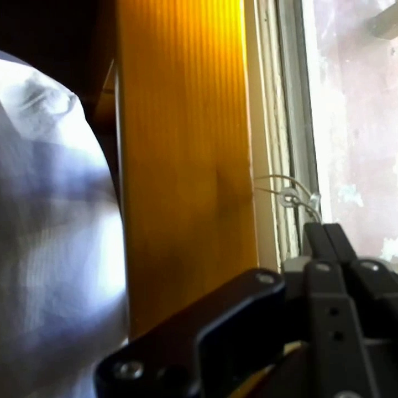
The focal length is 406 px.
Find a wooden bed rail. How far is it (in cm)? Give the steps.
Position in the image: (189, 165)
Edges: (121, 168), (249, 161)
Size in pixels = √((249 - 121)² + (168 - 161)²) = 128 px
True size ≈ 6.1 cm
Distance from the camera = focal length × true size / size in pixels = 406 × 6.1 / 128 = 19.3 cm
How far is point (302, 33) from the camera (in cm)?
48.6
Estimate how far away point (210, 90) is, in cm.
19.5
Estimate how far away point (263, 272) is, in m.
0.123
